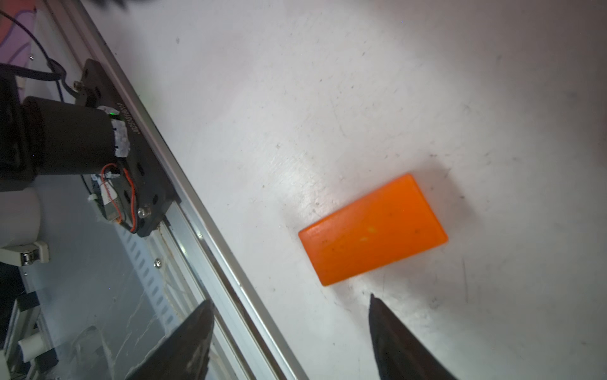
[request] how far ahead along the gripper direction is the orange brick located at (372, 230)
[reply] Still 2.1 centimetres.
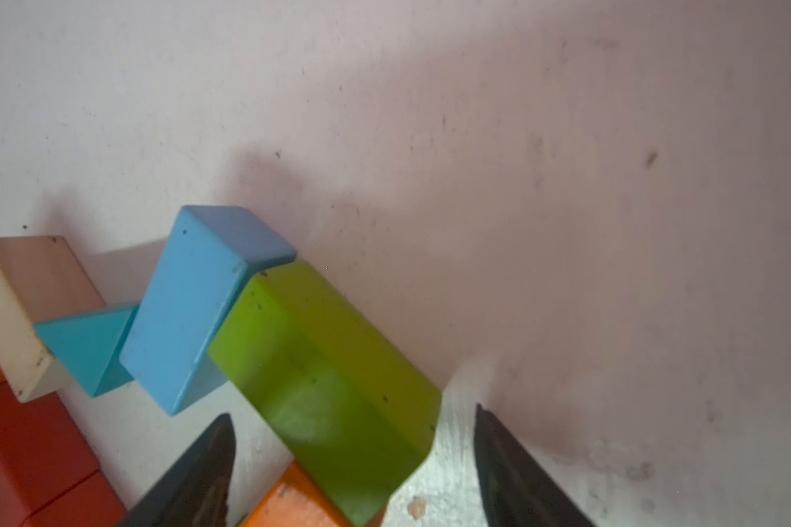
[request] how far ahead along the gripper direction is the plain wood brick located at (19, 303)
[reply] Still 4.2 centimetres.
